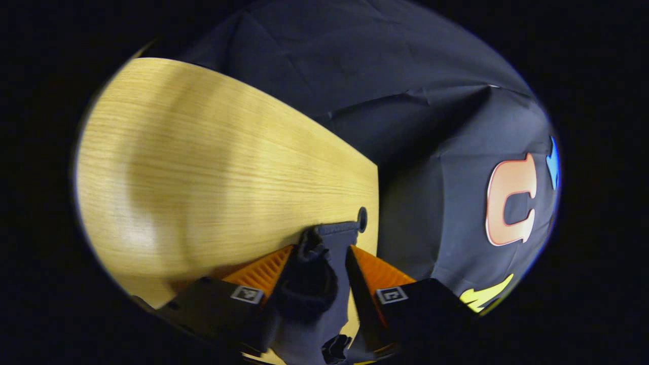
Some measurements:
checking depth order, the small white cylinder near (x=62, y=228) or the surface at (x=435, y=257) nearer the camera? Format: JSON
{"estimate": null}
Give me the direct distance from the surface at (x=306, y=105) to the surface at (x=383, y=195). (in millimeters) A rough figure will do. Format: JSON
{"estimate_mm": 426}
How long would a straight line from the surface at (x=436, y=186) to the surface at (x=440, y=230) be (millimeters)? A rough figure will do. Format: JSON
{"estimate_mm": 128}
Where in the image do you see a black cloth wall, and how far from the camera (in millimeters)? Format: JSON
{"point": [431, 126], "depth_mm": 358}
